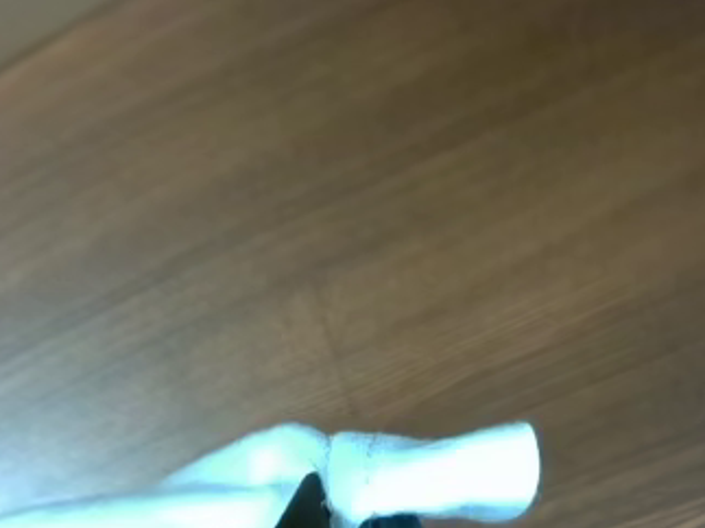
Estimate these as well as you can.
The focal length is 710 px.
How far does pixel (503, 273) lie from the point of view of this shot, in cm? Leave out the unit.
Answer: 44.2
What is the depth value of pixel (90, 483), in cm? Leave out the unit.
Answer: 47.5
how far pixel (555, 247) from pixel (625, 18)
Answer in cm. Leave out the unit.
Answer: 16.1
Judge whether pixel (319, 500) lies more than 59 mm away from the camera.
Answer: Yes.
